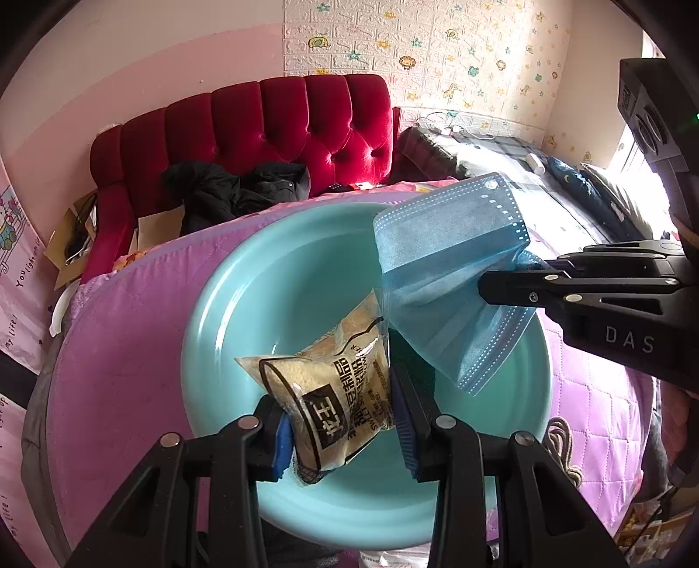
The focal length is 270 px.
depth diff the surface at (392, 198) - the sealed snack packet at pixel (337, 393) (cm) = 31.9
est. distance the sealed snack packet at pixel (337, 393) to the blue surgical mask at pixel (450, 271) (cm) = 8.5
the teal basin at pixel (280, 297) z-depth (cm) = 24.5
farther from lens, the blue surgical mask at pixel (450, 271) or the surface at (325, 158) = surface at (325, 158)
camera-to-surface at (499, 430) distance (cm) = 15.7
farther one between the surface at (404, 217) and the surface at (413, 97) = surface at (413, 97)
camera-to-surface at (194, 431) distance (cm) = 12.6
